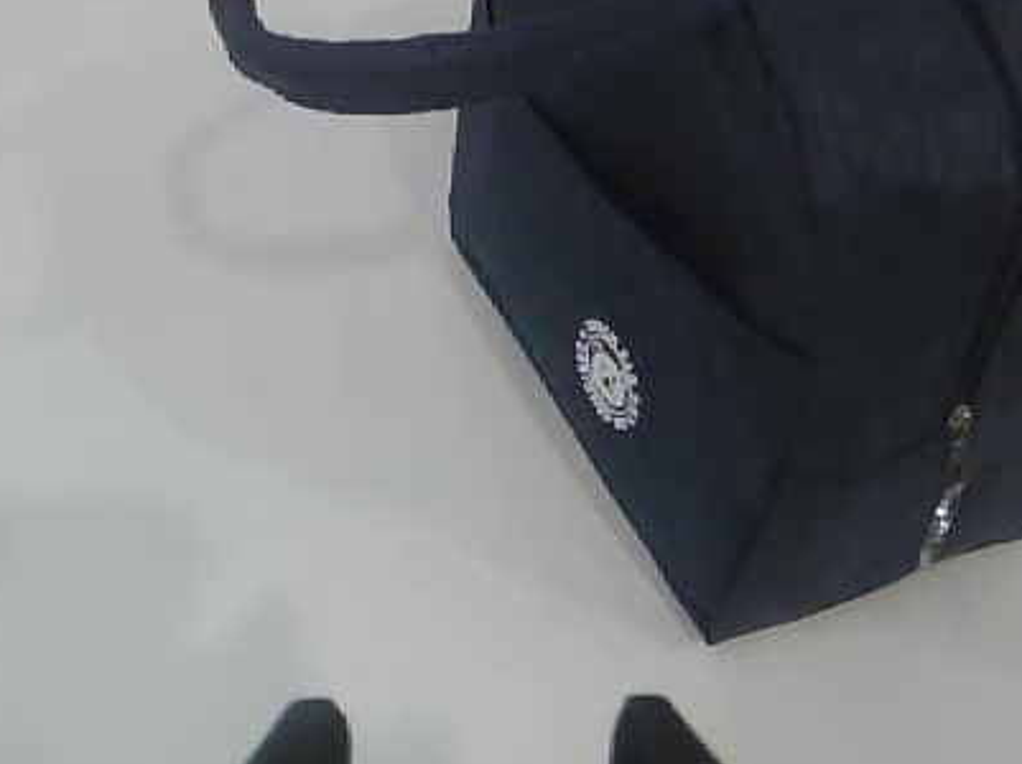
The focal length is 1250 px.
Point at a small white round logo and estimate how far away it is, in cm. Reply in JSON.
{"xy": [607, 370], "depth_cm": 38.1}
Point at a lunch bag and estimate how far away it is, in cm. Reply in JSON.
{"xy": [816, 156], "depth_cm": 26.7}
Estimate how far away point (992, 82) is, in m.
0.27
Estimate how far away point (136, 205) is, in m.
0.53
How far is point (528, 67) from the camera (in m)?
0.28
